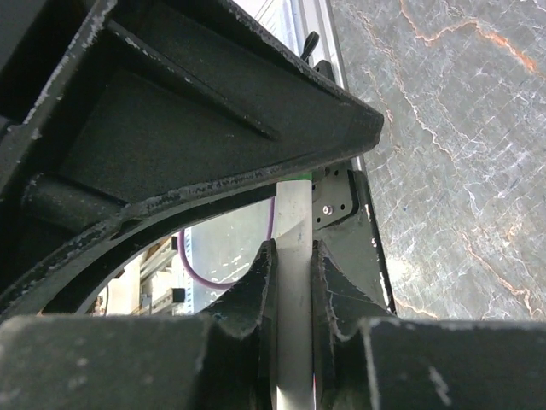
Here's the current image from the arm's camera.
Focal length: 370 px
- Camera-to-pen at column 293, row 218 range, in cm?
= 12.6
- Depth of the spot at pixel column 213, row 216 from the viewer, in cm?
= 15.1
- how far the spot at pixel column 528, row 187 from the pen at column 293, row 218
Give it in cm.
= 20.2
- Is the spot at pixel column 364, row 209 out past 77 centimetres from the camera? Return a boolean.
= false
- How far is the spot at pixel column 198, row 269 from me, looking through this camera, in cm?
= 70.8
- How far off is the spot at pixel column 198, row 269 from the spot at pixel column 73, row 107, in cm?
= 64.7
